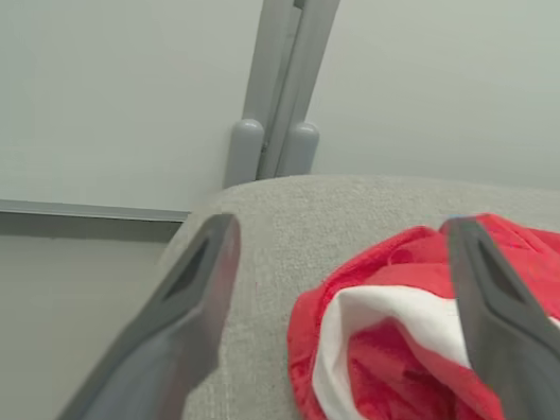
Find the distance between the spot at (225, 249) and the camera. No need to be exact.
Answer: 0.10 metres.
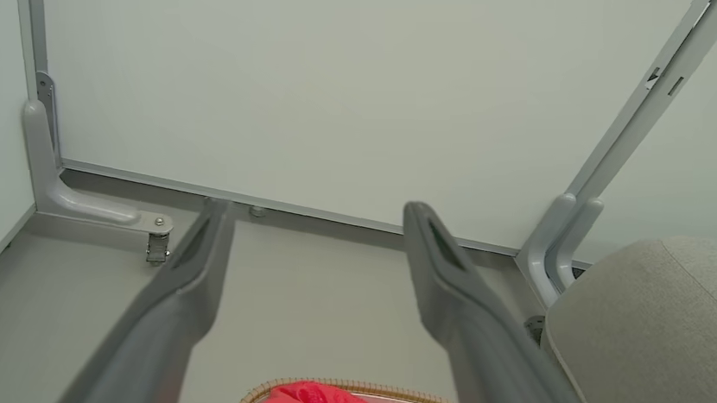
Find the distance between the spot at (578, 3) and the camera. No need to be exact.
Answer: 0.65 metres.
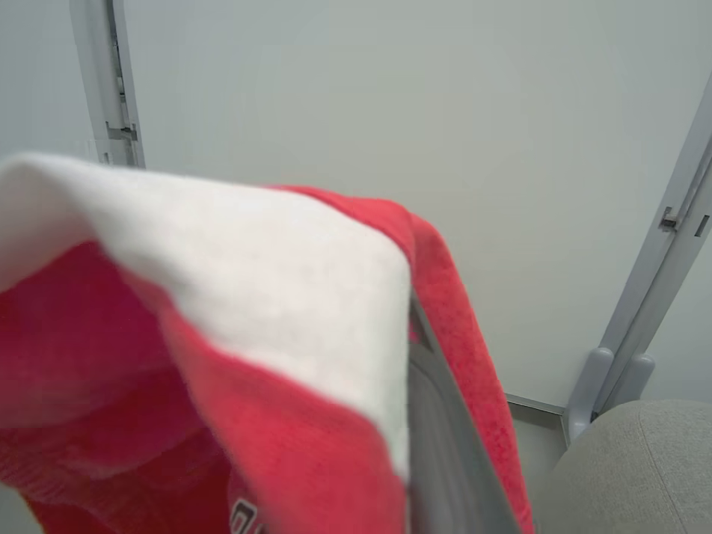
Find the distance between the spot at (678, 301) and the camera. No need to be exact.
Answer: 0.56 metres.
